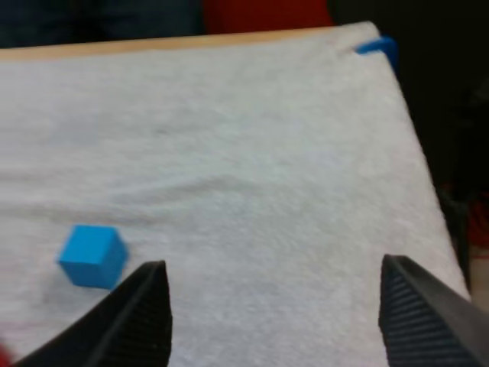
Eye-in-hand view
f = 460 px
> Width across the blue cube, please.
Around 2.2 inches.
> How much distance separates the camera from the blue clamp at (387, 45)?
Around 24.8 inches.
